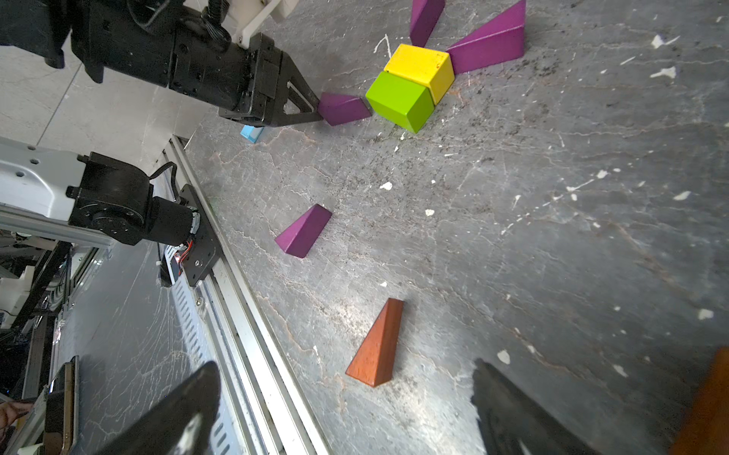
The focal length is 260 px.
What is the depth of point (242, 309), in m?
0.315
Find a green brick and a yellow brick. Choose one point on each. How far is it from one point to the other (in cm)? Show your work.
Green brick: pixel (401, 100), depth: about 23.8 cm
Yellow brick: pixel (421, 65), depth: about 23.7 cm
Difference across the image: about 3.5 cm
Depth difference = 23.8 - 23.7 = 0.1 cm
Total distance = sqrt(difference across the image^2 + depth difference^2) = sqrt(3.5^2 + 0.1^2) = 3.5 cm
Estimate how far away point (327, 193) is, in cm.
29.4
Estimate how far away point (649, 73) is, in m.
0.171
